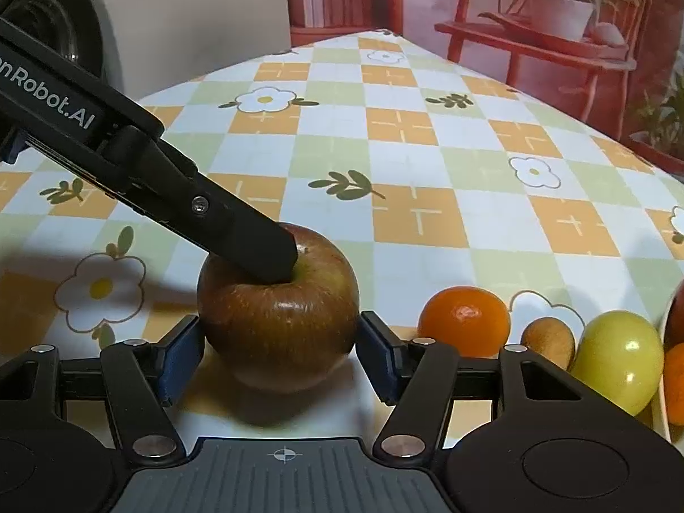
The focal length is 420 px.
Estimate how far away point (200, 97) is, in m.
0.387
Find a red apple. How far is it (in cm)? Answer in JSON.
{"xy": [281, 337], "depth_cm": 11.7}
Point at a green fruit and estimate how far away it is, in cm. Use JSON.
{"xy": [617, 360], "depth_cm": 11.5}
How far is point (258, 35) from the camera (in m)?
1.064
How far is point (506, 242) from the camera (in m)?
0.218
